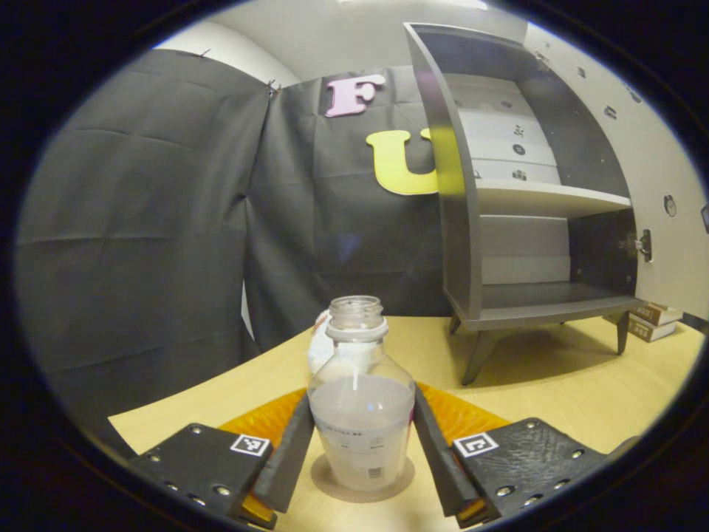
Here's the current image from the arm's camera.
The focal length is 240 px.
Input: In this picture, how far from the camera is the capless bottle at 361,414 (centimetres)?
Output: 9.1 cm
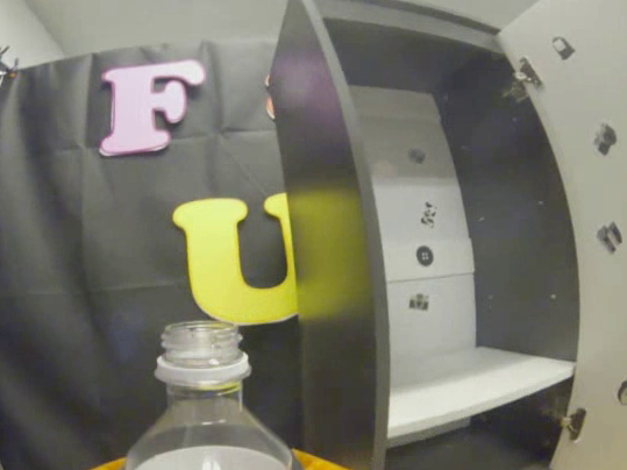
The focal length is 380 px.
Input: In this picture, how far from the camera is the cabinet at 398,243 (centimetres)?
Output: 71.2 cm
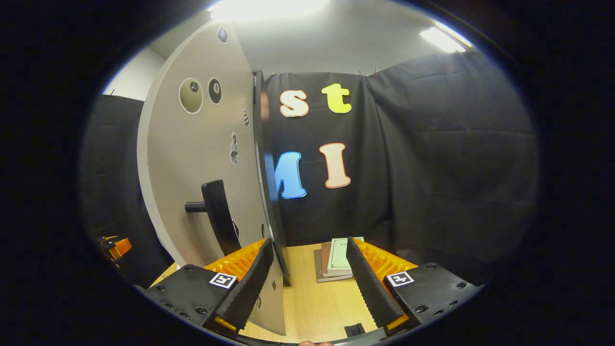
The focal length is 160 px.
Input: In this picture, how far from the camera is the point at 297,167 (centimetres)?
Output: 89.0 cm
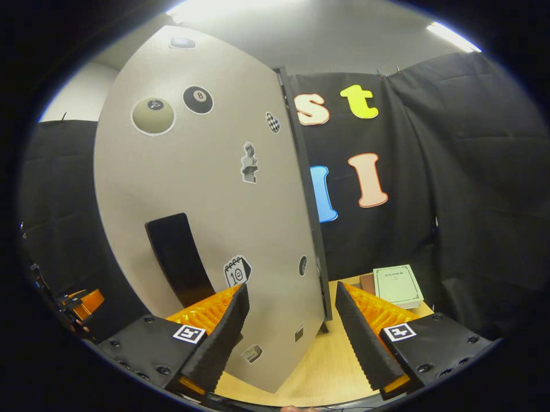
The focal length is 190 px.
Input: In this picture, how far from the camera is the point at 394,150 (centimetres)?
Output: 83.0 cm
